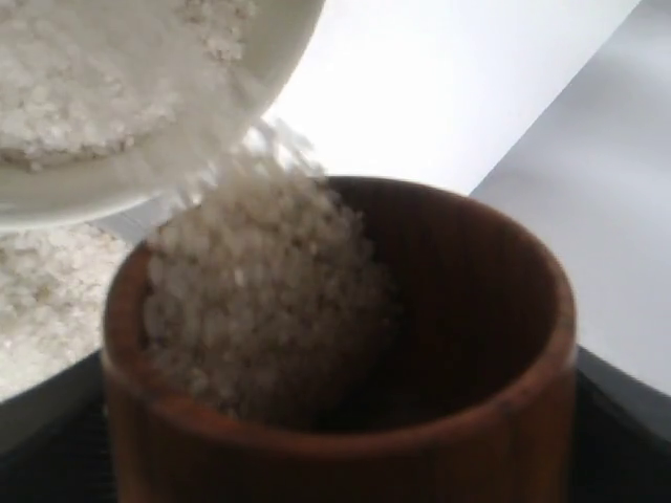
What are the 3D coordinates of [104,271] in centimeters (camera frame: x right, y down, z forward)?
(-7.6, 1.4, 17.1)

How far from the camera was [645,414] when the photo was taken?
7.4 centimetres

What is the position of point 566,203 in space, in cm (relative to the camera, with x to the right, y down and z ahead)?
(25.7, -3.0, 57.6)

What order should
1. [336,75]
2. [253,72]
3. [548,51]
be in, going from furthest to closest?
[548,51] > [336,75] > [253,72]

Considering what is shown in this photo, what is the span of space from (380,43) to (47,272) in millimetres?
190

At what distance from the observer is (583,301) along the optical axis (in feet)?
1.751

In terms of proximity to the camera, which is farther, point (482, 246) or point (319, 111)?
point (319, 111)

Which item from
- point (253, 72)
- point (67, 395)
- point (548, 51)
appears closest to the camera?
point (67, 395)

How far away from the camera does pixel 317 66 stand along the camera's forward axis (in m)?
0.242

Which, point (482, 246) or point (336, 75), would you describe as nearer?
point (482, 246)

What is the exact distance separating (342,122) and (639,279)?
40.0 centimetres

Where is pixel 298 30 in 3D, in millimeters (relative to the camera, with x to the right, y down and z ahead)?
(-10, -56, 146)

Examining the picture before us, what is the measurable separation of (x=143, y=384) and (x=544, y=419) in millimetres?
53

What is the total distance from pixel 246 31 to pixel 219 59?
0.037 feet

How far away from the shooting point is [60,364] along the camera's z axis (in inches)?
7.31

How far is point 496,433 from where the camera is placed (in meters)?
0.063

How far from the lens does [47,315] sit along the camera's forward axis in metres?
0.163

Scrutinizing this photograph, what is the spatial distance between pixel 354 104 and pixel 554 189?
386mm

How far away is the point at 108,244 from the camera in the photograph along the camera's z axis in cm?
16.6

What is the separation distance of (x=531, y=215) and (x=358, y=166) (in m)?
0.334

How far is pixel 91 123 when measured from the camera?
125 millimetres

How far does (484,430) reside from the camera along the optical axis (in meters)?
0.062

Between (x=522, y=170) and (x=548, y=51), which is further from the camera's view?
(x=522, y=170)
